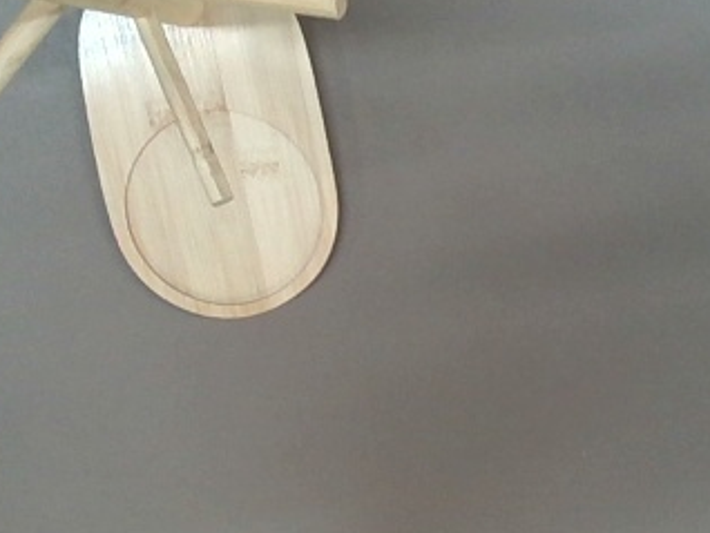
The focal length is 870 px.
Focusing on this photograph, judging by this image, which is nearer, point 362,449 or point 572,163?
point 572,163

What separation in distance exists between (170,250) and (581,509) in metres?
0.341

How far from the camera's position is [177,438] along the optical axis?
585 millimetres

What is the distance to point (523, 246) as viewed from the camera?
56.3cm

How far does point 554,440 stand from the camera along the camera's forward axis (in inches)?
23.50

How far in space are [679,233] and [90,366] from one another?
0.397 m

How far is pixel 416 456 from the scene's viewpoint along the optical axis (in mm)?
595

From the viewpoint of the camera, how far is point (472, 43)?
533mm

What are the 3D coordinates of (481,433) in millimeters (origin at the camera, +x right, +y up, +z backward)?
(89, -117, -593)

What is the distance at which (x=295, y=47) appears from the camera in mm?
520

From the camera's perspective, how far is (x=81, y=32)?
514 millimetres

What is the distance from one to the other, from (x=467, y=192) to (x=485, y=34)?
0.317 ft

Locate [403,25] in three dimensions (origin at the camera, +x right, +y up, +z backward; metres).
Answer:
(0.030, 0.143, -0.529)

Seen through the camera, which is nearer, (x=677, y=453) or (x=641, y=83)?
(x=641, y=83)

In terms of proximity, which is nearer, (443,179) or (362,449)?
(443,179)

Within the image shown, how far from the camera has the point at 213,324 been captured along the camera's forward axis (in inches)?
22.35

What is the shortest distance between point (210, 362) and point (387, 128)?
189mm

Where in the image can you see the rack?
(226, 204)
